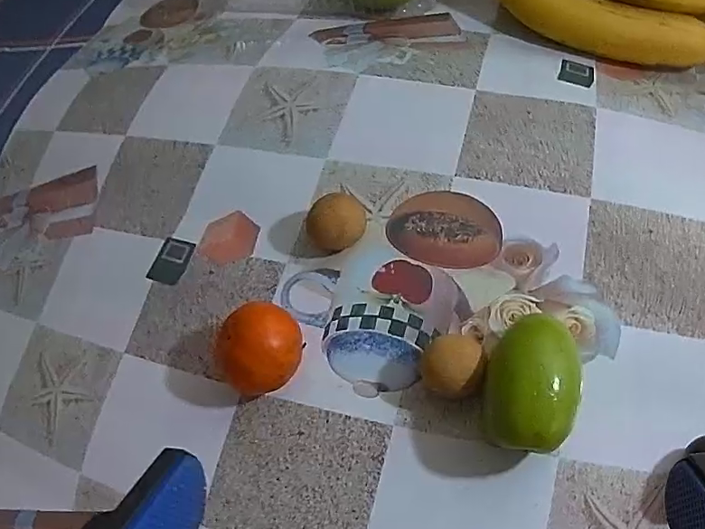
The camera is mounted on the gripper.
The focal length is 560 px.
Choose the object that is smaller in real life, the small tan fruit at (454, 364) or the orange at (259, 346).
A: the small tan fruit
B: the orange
A
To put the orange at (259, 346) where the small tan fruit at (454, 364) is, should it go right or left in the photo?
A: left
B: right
B
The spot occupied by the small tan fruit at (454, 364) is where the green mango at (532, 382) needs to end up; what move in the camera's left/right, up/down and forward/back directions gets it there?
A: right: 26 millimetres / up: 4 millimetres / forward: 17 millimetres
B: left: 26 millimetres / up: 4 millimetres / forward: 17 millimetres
B
